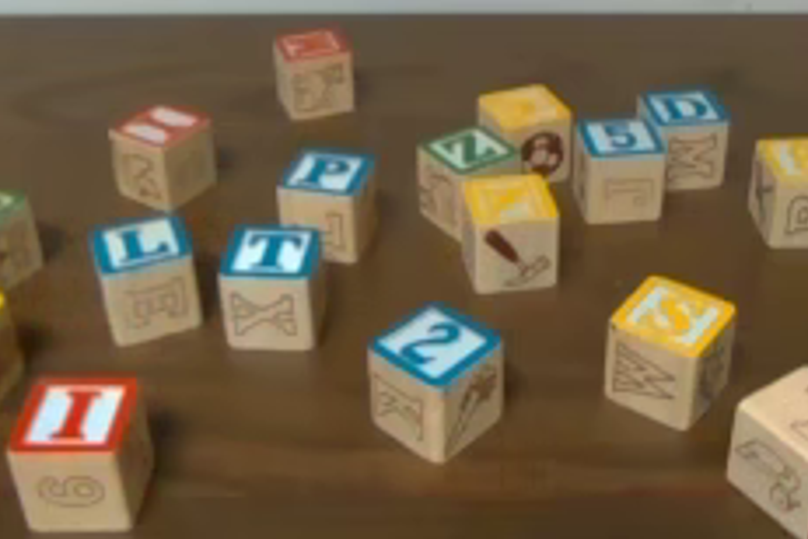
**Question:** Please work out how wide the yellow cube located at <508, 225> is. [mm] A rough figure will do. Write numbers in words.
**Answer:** thirty-three millimetres

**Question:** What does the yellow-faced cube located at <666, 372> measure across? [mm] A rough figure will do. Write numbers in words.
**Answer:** thirty-eight millimetres

